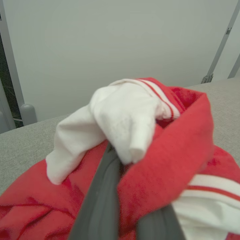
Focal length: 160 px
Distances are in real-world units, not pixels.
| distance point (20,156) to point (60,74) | 34.0 centimetres |
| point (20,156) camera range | 21.4 centimetres |
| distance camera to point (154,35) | 60.4 centimetres |
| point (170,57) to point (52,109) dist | 54.8 centimetres |
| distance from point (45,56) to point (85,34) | 12.6 centimetres |
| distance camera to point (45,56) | 44.4 centimetres |
